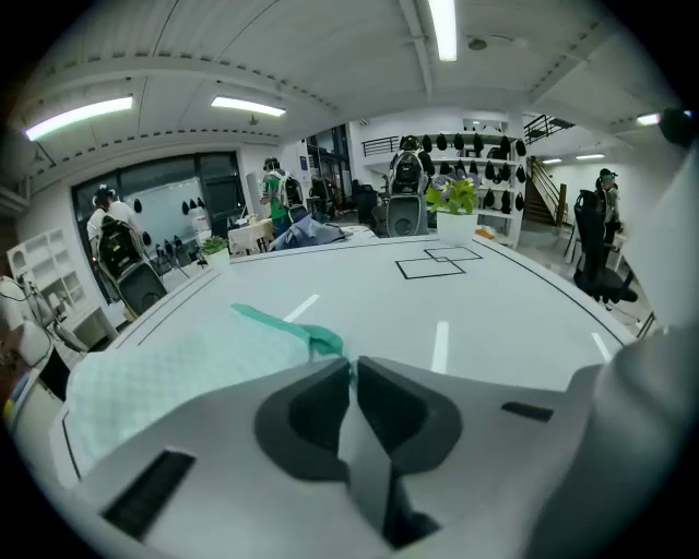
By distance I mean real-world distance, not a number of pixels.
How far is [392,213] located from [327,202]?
408.9 centimetres

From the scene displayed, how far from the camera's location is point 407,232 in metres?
1.532

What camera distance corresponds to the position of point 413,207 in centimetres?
140.9

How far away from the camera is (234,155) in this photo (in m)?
2.827

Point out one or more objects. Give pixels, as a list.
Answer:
- pouch [186,371]
- zipper strip [277,324]

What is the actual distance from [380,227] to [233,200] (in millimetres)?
3399

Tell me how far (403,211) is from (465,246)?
4.248 feet

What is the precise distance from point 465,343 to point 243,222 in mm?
2991

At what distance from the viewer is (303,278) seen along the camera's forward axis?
10.91 inches

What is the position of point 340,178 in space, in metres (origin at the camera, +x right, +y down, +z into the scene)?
(-0.379, -3.689, 5.500)

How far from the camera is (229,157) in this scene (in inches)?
108.42

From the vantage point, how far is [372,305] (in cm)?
19.0

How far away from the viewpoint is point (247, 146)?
279.9 cm

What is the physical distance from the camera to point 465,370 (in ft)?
0.329

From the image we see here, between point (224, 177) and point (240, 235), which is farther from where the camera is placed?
point (224, 177)

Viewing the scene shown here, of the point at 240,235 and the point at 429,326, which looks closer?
the point at 429,326

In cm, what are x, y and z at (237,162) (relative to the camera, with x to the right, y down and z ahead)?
(-262.0, -270.8, 289.2)
